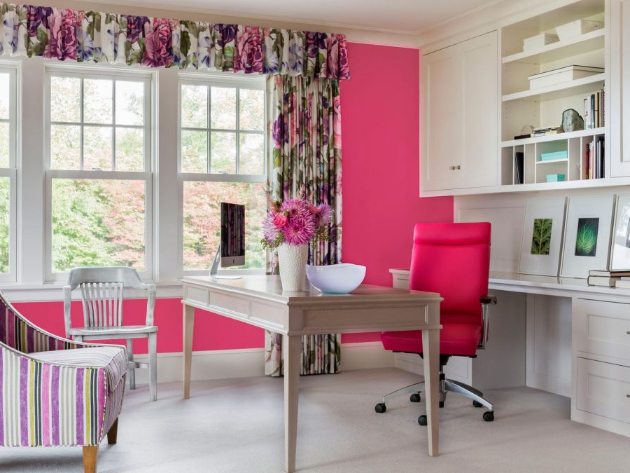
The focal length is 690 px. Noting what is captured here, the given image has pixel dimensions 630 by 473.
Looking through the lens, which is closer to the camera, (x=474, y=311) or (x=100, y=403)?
(x=100, y=403)

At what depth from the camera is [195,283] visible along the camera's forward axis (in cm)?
413

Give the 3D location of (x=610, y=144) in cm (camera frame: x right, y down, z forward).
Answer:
(165, -52, 389)

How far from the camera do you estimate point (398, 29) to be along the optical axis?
5.26 m

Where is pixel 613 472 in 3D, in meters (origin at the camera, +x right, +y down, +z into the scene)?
(1.26, 1.00, 2.95)

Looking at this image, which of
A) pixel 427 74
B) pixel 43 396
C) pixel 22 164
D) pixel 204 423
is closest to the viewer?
pixel 43 396

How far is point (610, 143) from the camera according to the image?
153 inches

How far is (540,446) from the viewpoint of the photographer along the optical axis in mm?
3328

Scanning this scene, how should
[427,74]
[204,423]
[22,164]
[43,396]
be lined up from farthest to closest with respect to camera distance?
1. [427,74]
2. [22,164]
3. [204,423]
4. [43,396]

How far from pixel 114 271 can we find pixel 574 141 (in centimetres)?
299

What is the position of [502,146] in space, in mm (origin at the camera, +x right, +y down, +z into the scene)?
(1257, -604, 4646)

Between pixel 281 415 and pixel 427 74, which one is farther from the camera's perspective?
pixel 427 74

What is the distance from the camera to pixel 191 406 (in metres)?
4.09

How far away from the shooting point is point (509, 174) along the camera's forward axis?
4722mm

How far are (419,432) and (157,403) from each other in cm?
161

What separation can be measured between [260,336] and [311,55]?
82.0 inches

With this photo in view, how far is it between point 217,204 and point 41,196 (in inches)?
47.1

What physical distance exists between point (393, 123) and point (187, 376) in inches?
98.7

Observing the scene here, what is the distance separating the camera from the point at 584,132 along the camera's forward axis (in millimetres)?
4082

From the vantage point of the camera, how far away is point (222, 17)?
16.0ft

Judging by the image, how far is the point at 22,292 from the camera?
4.44 m

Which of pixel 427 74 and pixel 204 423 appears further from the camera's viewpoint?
pixel 427 74

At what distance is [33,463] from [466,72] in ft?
12.2
